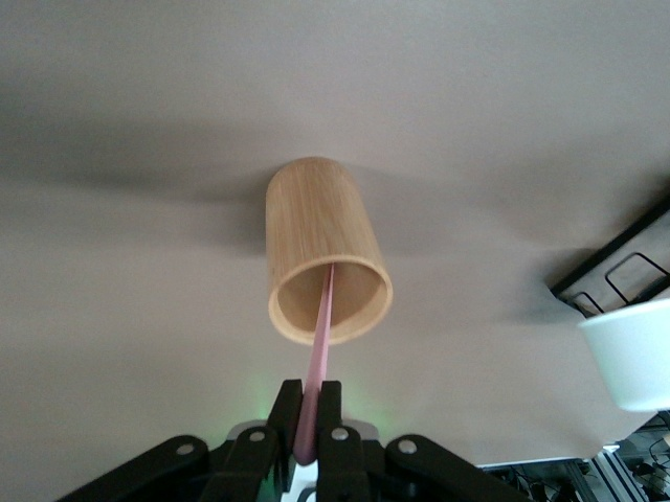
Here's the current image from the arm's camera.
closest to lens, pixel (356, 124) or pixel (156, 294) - pixel (356, 124)
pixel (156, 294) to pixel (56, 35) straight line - 233 mm
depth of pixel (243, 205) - 349 mm
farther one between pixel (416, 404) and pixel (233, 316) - pixel (416, 404)
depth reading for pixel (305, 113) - 304 mm
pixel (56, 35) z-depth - 250 mm
